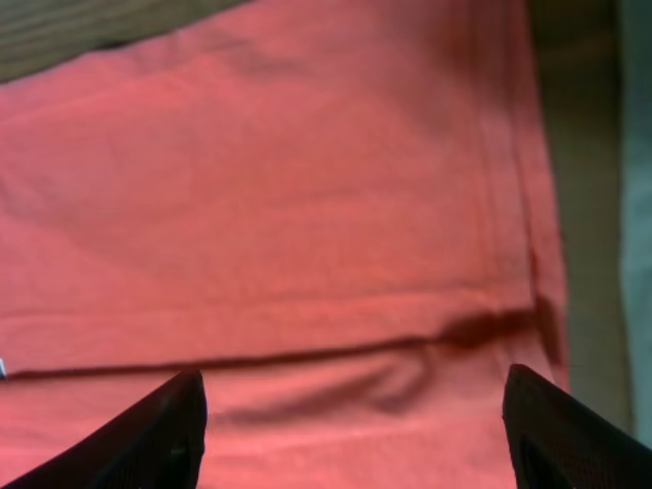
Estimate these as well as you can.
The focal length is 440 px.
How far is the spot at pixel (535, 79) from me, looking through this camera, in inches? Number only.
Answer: 6.9
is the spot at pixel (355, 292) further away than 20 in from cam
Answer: No.
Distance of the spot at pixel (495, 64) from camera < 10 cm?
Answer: No.
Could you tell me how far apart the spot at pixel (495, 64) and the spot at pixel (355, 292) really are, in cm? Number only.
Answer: 12.0
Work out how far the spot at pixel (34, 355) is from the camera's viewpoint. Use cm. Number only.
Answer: 28.9
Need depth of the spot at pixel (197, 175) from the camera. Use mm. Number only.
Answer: 231
